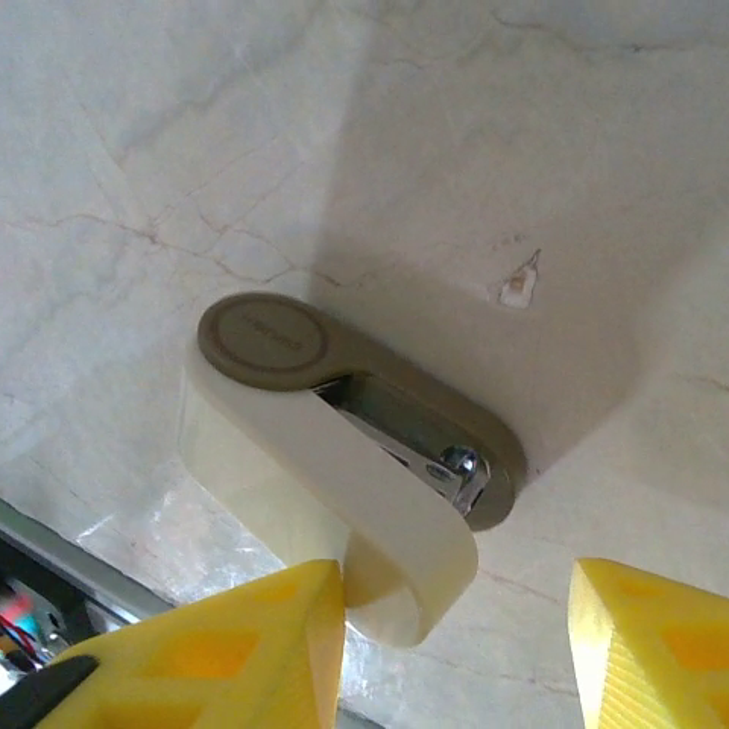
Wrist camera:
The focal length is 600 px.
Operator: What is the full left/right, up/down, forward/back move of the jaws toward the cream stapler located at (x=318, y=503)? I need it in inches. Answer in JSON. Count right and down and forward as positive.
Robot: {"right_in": -0.8, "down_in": -0.6, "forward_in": 0.1}
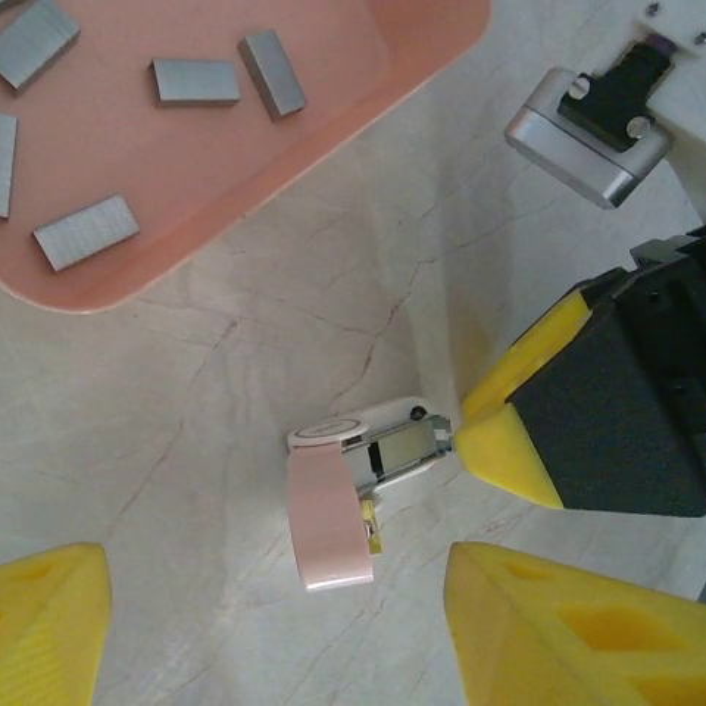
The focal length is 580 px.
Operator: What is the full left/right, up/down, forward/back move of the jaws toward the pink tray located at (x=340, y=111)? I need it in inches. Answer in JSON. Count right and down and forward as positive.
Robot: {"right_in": 0.9, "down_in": -2.4, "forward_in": 6.1}
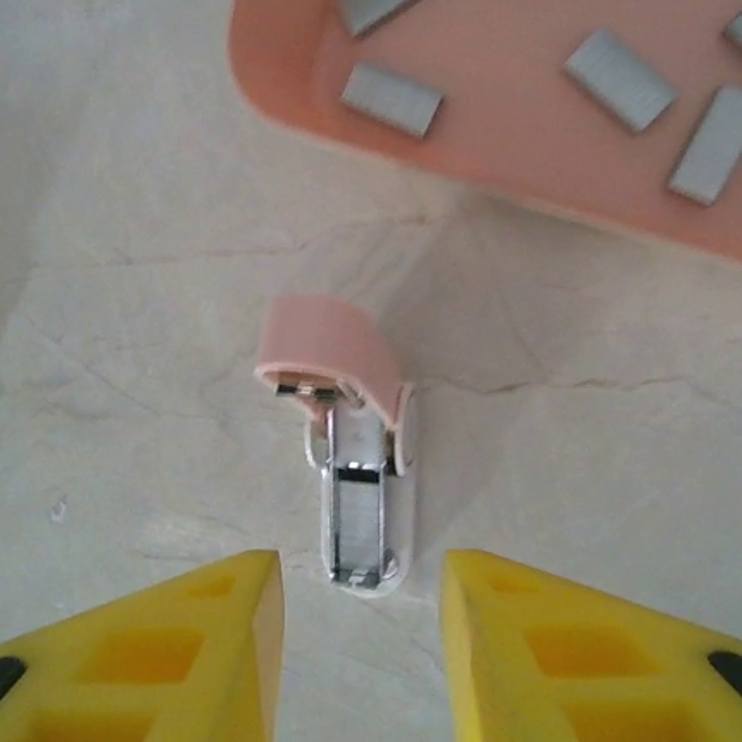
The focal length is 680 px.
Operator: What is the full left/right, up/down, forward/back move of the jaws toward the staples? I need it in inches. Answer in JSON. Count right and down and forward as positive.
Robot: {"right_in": 2.7, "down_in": -2.1, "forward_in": 4.5}
